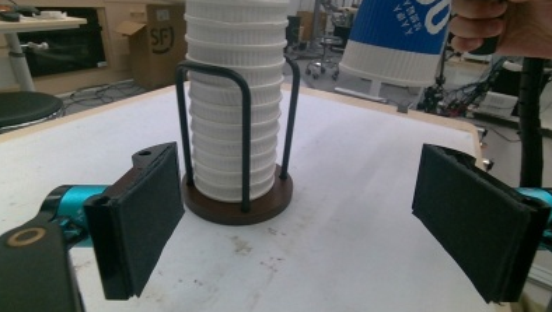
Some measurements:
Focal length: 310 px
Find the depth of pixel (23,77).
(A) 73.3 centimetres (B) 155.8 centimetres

(B)

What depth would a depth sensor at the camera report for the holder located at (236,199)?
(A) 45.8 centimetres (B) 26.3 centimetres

(B)

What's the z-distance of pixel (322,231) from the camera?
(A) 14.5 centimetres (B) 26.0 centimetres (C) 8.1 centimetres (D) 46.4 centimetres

(B)

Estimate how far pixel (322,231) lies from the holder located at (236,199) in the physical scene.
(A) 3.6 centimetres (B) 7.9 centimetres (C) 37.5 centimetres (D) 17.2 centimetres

(B)

